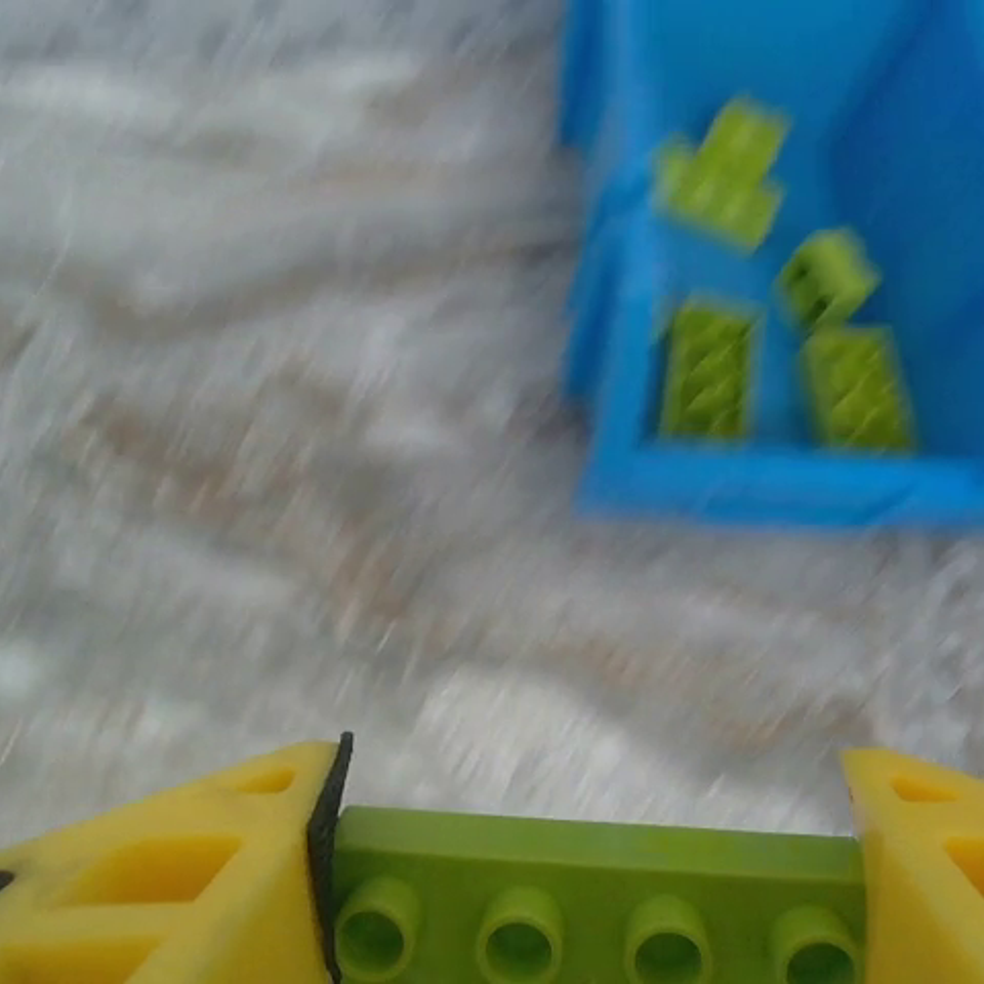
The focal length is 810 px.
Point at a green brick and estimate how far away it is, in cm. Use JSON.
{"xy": [853, 378], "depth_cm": 33.0}
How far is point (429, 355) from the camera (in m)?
0.32
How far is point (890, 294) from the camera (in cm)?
34.2
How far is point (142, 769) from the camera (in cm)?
24.6
